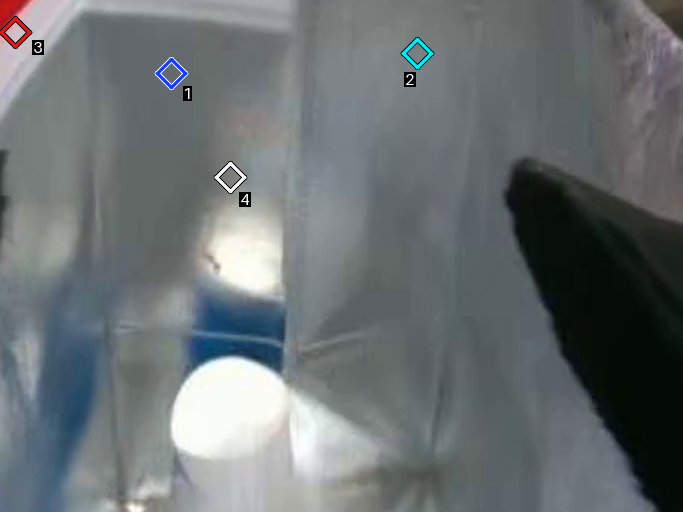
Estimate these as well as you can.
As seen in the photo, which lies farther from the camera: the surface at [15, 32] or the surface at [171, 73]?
The surface at [171, 73]

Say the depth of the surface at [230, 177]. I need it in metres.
Approx. 0.339 meters

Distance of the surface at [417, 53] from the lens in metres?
Approx. 0.324 meters

